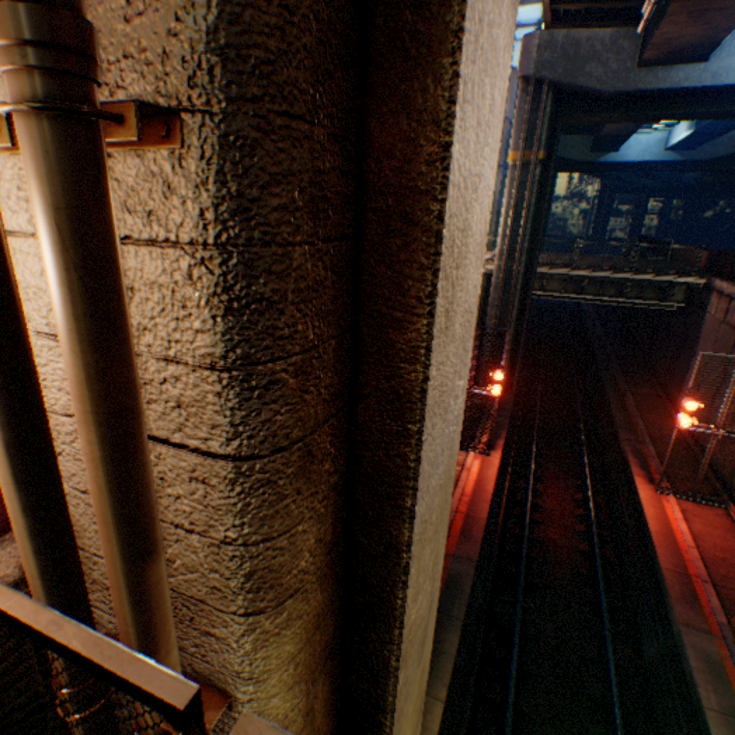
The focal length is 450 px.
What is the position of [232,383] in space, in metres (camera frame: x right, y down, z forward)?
(-0.49, 0.06, 1.60)

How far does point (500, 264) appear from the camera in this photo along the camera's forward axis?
72.3ft

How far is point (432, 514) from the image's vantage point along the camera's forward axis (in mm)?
3039

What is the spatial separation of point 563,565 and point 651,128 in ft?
126

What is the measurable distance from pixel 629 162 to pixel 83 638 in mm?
48813

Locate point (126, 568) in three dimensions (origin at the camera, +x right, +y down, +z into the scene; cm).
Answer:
(-86, 72, 152)

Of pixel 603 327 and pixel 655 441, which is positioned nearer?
pixel 655 441

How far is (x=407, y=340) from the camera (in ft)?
6.99

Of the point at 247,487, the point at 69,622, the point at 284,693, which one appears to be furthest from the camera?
the point at 284,693

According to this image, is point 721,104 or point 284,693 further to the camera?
point 721,104

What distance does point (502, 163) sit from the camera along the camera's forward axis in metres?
33.7

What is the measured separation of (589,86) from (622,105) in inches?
80.0

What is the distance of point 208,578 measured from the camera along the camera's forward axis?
1942 millimetres

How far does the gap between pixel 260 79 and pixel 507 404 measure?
22.3m

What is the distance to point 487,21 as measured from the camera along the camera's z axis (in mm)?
2081

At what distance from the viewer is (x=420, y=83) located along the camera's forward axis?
5.94ft

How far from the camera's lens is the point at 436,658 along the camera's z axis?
9176mm

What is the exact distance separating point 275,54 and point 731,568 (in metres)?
16.1

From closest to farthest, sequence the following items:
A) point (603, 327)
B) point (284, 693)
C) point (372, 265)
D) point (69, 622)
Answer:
point (69, 622) → point (372, 265) → point (284, 693) → point (603, 327)

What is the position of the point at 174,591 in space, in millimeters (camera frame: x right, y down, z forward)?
(-934, 1082, 2068)

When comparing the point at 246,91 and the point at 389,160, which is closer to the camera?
the point at 246,91

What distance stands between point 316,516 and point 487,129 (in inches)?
88.5

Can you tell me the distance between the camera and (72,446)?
203cm
